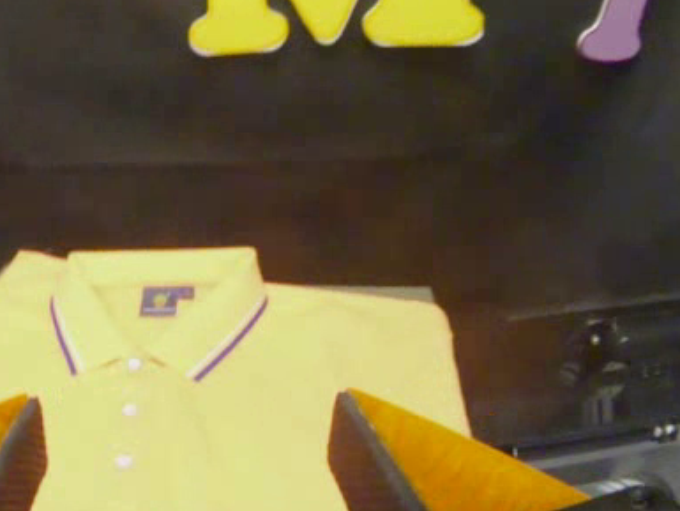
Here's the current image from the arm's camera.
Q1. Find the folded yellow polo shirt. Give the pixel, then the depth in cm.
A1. (179, 441), 29 cm

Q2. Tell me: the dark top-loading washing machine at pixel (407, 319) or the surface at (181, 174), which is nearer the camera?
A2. Not visible.

